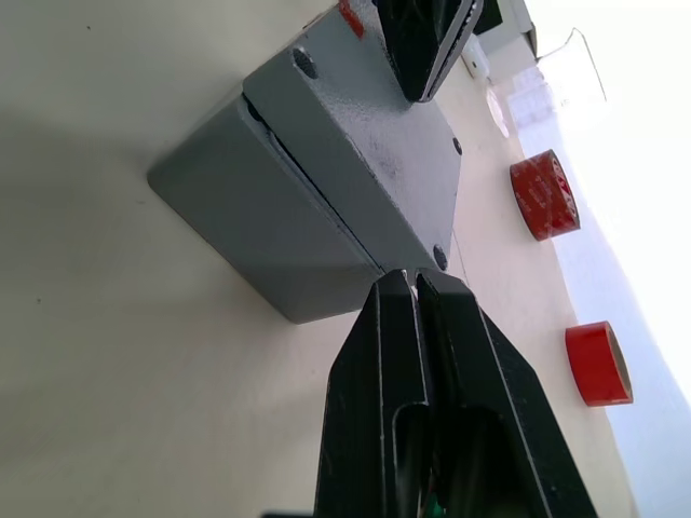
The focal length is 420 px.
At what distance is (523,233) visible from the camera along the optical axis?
497 millimetres

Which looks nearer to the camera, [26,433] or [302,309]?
[26,433]

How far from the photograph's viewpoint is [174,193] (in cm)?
11.1

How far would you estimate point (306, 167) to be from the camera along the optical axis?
97mm

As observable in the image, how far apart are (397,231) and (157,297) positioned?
0.062 meters

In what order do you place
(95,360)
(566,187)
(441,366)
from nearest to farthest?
(441,366) < (95,360) < (566,187)

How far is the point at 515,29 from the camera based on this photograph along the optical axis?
51.9 centimetres

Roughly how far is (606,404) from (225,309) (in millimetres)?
479

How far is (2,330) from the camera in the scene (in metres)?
0.080

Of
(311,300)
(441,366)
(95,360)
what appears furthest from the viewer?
(311,300)

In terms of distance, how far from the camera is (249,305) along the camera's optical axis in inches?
5.06

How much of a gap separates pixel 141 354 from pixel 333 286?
0.052m

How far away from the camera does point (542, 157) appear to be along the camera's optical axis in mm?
488

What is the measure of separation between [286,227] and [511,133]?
0.509m

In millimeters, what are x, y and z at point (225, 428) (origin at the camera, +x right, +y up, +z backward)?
(-32, -45, -110)

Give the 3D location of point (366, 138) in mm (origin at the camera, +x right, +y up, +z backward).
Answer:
(5, 28, -99)

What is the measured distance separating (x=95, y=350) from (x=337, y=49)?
90 millimetres

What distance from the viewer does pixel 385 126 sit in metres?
0.109

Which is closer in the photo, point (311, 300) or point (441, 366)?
point (441, 366)

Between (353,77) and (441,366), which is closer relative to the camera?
(441,366)

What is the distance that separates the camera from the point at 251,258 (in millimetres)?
121

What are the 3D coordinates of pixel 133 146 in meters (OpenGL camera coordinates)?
(-0.058, 0.030, -0.114)
